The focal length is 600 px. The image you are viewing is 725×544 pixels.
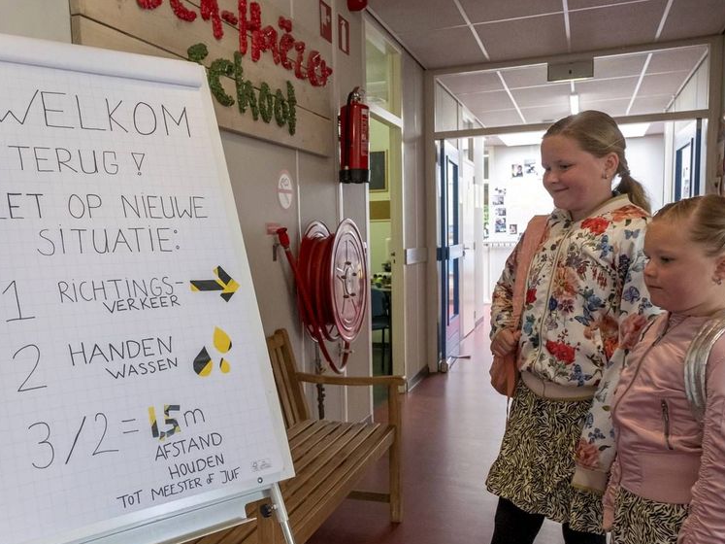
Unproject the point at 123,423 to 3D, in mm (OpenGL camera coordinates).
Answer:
(-462, -292, -1145)

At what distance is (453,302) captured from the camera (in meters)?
6.07

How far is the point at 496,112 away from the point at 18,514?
22.1ft

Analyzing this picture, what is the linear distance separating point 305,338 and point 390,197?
2012 mm

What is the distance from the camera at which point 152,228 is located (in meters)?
1.28

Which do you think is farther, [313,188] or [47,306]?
[313,188]

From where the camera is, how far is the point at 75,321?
113cm

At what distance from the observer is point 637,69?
5.34 metres

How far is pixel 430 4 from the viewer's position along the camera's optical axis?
374 centimetres

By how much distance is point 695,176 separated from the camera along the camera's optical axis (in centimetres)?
523

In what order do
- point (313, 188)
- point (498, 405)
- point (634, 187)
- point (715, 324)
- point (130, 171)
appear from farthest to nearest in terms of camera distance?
point (498, 405)
point (313, 188)
point (634, 187)
point (130, 171)
point (715, 324)

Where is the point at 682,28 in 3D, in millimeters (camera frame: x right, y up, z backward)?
(2245, 1708, -4378)

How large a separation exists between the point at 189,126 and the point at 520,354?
38.5 inches

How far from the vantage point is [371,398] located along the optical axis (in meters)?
3.92

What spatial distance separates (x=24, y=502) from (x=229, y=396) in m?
0.43

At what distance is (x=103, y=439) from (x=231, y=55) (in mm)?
1624

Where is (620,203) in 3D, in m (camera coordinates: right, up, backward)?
(0.60, 0.16, -1.45)

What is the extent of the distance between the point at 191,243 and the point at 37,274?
0.33 metres

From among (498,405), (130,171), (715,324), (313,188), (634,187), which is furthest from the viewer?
(498,405)

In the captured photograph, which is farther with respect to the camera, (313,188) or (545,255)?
(313,188)

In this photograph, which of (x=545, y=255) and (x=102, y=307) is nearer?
(x=102, y=307)

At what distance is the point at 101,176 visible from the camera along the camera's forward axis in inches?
48.6

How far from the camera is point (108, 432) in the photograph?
3.69ft
